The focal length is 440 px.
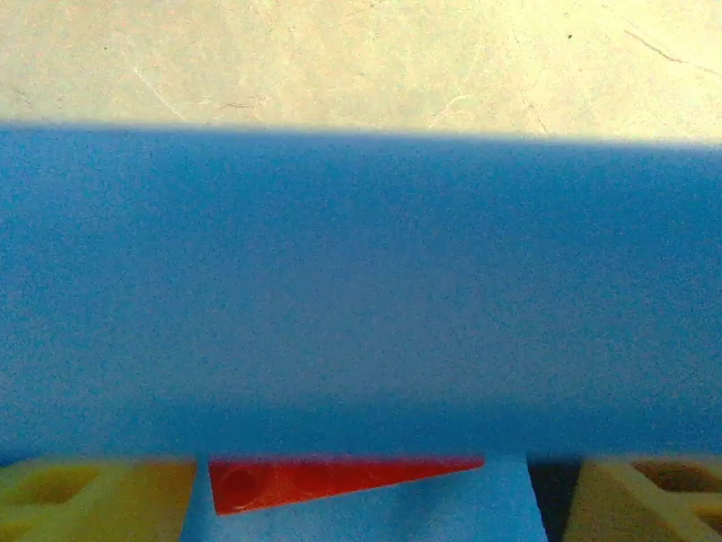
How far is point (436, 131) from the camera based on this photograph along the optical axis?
131 millimetres

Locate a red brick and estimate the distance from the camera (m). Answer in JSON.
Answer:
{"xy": [339, 481], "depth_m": 0.098}

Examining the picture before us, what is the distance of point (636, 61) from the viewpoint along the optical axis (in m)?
0.135

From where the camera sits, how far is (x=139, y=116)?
128 mm

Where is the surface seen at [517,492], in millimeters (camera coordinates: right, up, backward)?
(46, -62, -125)

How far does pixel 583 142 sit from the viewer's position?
0.431 feet

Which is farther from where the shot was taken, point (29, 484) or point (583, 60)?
point (583, 60)

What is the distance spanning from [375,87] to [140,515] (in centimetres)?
11.9

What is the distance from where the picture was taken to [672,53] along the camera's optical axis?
0.136 metres

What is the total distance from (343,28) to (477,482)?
0.452ft

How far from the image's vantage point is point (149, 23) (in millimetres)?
129

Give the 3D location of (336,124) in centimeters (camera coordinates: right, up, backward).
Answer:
(-0.6, 4.3, -13.0)

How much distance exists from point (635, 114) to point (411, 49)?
0.234 feet

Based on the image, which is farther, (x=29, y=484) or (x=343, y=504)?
(x=343, y=504)

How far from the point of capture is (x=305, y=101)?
0.130 metres

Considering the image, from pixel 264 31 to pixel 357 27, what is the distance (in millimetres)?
28

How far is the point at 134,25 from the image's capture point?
5.09 inches
